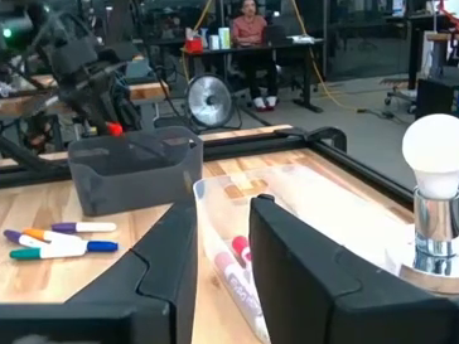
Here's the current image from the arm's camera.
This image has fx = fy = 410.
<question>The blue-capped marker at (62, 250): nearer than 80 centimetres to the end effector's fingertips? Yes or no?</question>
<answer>Yes</answer>
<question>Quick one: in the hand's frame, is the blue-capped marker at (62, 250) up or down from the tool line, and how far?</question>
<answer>Down 22.9 centimetres</answer>
